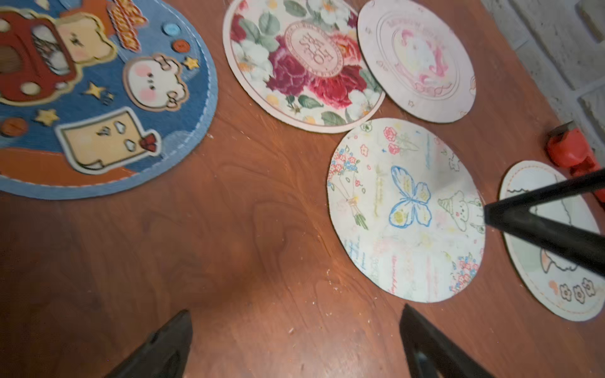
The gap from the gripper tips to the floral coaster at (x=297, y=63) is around 21.4 centimetres.
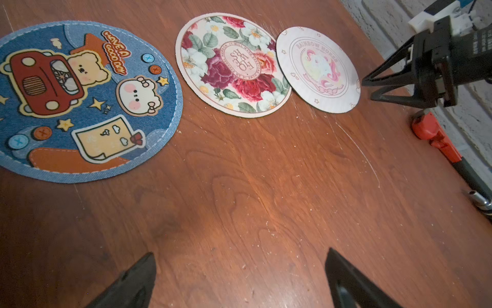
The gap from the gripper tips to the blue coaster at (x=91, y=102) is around 20.9 centimetres.
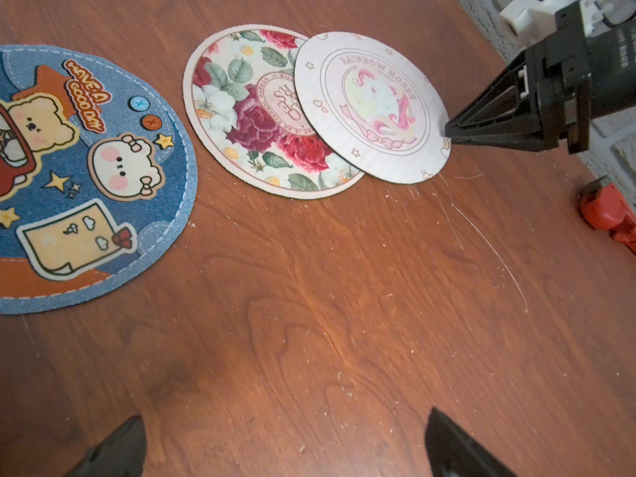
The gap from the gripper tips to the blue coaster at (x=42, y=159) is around 21.3 centimetres.
